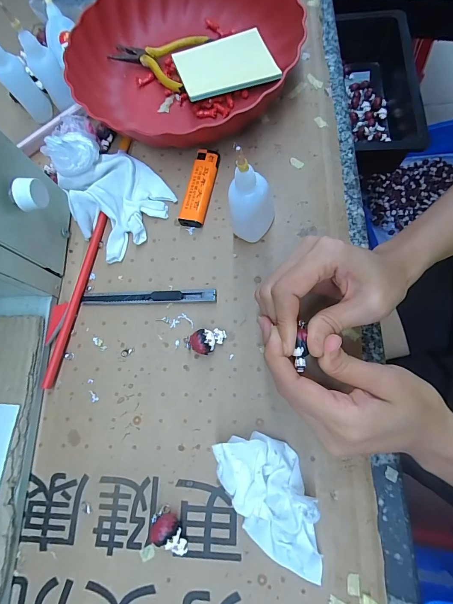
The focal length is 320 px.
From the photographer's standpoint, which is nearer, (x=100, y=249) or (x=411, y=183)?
(x=100, y=249)

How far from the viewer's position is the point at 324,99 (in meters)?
0.328

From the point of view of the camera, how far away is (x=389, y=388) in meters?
0.199

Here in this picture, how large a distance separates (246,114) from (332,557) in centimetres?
35.0

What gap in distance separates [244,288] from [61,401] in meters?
0.183

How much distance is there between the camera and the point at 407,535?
0.234 m

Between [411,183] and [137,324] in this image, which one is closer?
[137,324]

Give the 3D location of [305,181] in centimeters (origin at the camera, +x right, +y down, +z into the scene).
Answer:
(7.7, -11.9, 30.5)

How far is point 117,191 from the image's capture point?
1.073 ft

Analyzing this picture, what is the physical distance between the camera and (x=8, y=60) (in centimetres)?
32.1

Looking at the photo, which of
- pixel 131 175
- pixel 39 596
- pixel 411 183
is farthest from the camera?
pixel 411 183

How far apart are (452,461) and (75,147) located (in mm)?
392

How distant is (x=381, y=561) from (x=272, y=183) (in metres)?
0.309

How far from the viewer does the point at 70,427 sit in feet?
0.915

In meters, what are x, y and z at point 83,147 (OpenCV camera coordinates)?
(-0.136, -0.148, 0.304)

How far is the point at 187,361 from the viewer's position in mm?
279

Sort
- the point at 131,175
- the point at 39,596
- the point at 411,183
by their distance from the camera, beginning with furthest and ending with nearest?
1. the point at 411,183
2. the point at 131,175
3. the point at 39,596

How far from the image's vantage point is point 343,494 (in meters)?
0.238

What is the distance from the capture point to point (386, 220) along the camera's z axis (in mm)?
1051

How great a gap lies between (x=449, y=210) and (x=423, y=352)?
7.20 inches

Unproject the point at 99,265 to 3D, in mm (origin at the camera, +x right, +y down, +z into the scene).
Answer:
(-121, -36, 314)

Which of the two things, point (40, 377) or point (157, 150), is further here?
point (157, 150)

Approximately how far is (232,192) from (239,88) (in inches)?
6.38
